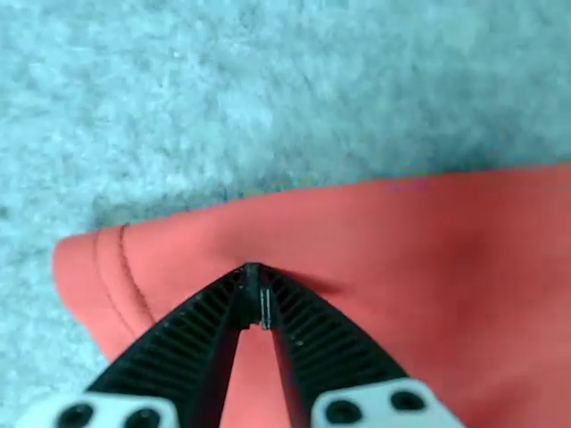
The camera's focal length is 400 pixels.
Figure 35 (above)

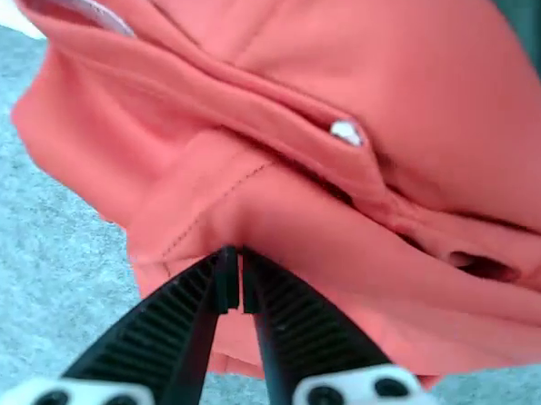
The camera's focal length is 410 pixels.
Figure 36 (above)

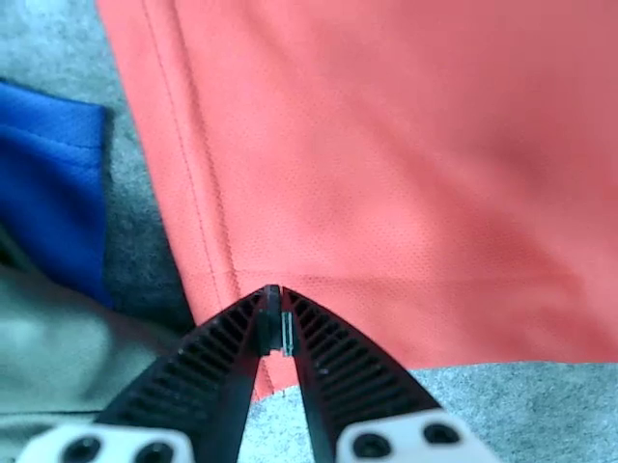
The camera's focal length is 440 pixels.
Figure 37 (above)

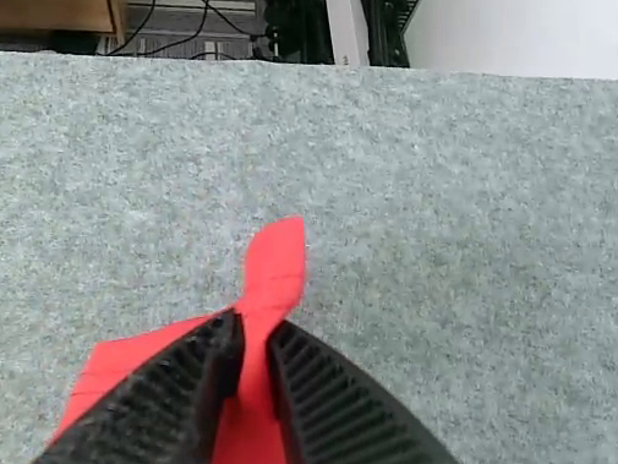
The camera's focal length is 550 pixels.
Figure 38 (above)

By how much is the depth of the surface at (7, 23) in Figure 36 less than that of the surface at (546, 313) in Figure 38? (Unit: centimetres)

18.2 cm.

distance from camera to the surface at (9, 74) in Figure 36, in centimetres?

14.7 cm.

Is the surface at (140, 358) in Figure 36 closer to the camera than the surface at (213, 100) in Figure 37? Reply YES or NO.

YES.

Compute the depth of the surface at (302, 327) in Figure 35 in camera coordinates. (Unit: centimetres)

10.0 cm.

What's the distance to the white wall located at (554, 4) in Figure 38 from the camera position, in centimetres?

64.1 cm.

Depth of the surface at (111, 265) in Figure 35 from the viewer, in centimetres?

14.8 cm.

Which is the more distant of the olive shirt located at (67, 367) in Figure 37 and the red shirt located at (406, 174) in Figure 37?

The red shirt.

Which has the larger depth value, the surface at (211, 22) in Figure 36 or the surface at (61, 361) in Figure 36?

The surface at (61, 361) in Figure 36.

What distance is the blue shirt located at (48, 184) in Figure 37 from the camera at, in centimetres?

13.1 cm.

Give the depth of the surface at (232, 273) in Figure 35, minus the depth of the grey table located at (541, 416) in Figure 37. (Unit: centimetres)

-7.6 cm.

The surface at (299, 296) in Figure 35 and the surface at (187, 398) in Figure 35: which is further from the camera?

The surface at (299, 296) in Figure 35.

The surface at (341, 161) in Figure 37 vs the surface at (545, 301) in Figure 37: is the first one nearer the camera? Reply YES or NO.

YES.

